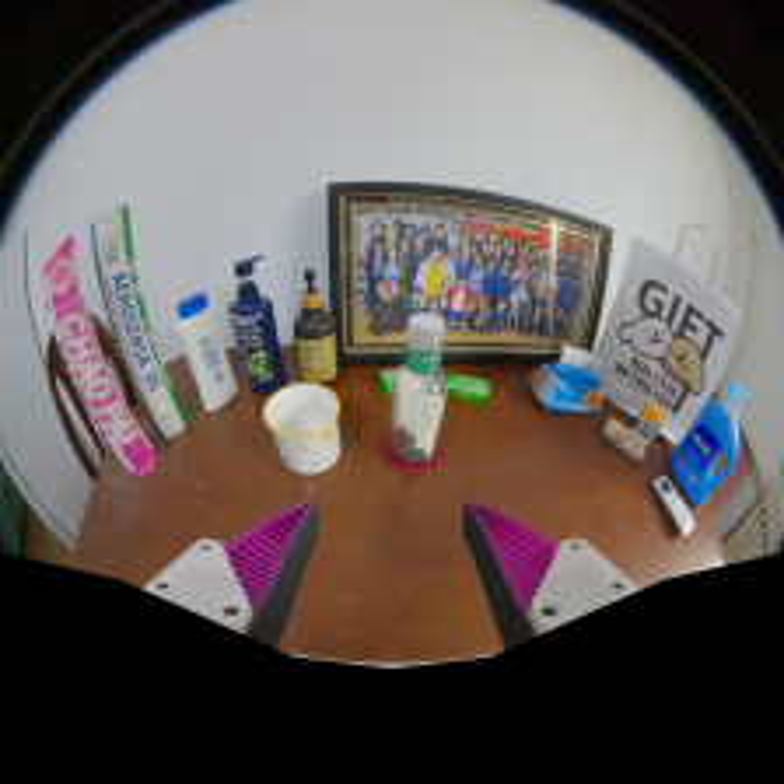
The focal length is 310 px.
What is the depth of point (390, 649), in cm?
22.2
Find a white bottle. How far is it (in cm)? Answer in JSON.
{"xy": [204, 351], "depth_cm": 41.5}
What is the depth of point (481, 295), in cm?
55.1
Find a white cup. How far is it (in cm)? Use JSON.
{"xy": [299, 418], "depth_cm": 40.7}
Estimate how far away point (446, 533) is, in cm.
33.5
